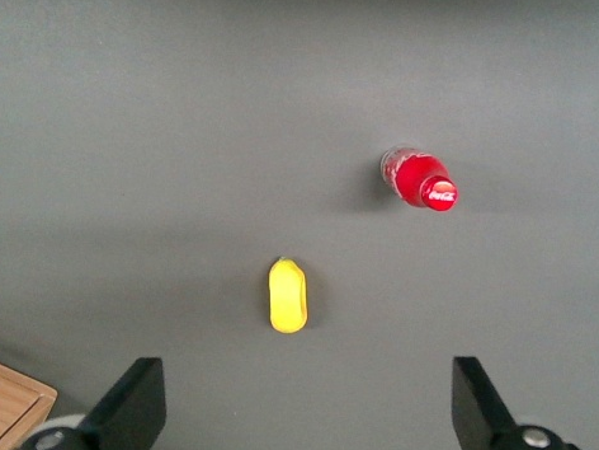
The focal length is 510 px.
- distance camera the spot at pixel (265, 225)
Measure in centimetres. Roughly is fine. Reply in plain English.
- The range from the camera to the spot at pixel (265, 225) is 61 centimetres.
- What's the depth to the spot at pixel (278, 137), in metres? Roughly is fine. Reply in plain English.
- The estimated depth of the spot at pixel (278, 137) from the camera is 0.58 metres.
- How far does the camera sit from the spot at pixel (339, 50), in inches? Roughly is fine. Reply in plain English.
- The spot at pixel (339, 50) lies at roughly 22 inches from the camera.
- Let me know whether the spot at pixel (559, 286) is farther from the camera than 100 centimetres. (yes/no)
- no
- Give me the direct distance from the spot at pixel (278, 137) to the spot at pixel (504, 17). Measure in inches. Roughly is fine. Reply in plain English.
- The distance from the spot at pixel (278, 137) to the spot at pixel (504, 17) is 11 inches.
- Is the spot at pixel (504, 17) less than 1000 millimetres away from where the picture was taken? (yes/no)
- yes
